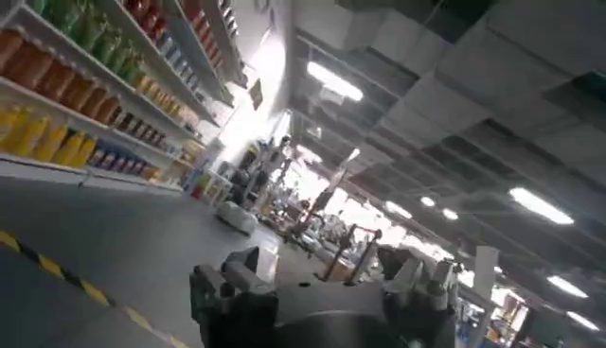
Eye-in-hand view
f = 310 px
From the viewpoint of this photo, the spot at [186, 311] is 1.38 m away.
